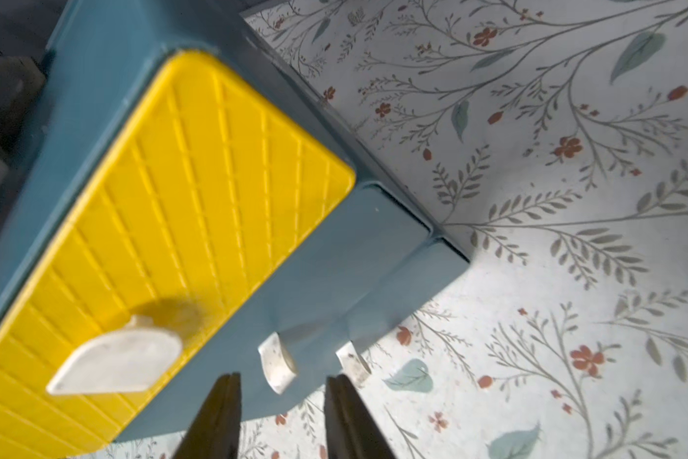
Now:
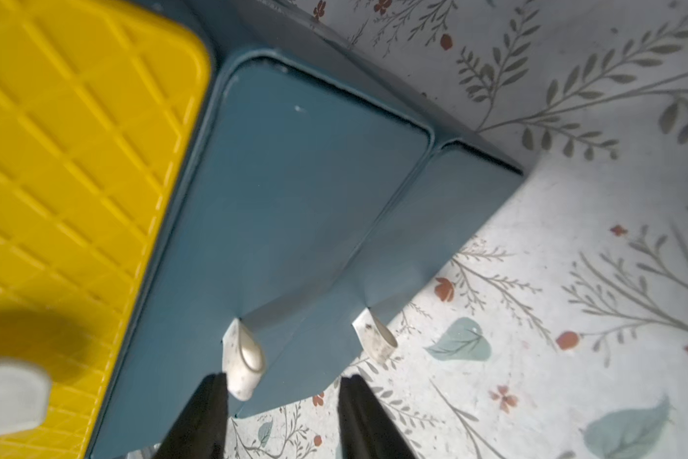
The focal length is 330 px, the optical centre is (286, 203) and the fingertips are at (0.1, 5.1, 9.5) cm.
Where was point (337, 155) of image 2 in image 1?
[384, 238]
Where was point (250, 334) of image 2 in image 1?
[283, 346]
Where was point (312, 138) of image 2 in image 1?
[378, 228]
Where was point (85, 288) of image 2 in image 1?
[222, 293]
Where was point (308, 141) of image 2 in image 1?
[376, 229]
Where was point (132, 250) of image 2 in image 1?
[261, 274]
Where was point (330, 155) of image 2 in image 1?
[381, 238]
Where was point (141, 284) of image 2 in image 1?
[249, 296]
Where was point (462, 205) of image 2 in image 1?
[430, 278]
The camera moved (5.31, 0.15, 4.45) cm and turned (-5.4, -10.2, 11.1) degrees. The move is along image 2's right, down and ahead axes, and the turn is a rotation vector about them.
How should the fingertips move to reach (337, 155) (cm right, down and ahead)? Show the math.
Same point in image 1: (384, 238)
Lens distortion: small
With the camera's turn undone = (384, 238) rotated by (5.4, 10.2, -11.1) degrees = (454, 181)
Parallax in x = 454 - 337 = 117 px
Pixels from centre = 454 - 286 = 168 px
Depth = (focal length * move right - pixels from centre * move ahead) / parallax = (330 * 5.31 - 168 * 4.45) / 117 = (1752.3 - 747.6) / 117 = 1004.7 / 117 = 8.6 cm
Right of the camera = (x - centre x) * depth / focal length = (337 - 286) * 8.6 / 330 = 1.3 cm
Down from the camera = (y - centre y) * depth / focal length = (155 - 203) * 8.6 / 330 = -1.3 cm
Offset = (right, down, depth) - fingertips = (1.3, -1.3, 8.6) - (0.1, 5.1, 9.5) = (1.2, -6.4, -0.9) cm
Between the fingers? no
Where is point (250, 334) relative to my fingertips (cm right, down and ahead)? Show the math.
Same point in image 1: (283, 346)
Lens distortion: small
With the camera's turn undone = (283, 346) rotated by (5.4, 10.2, -11.1) degrees = (365, 305)
Parallax in x = 365 - 250 = 115 px
Pixels from centre = 365 - 286 = 79 px
Depth = (focal length * move right - pixels from centre * move ahead) / parallax = (330 * 5.31 - 79 * 4.45) / 115 = (1752.3 - 351.55) / 115 = 1400.75 / 115 = 12.2 cm
Right of the camera ≈ -1.3 cm
Down from the camera ≈ 4.5 cm
Offset = (right, down, depth) - fingertips = (-1.3, 4.5, 12.2) - (0.1, 5.1, 9.5) = (-1.4, -0.6, 2.7) cm
Between the fingers? no
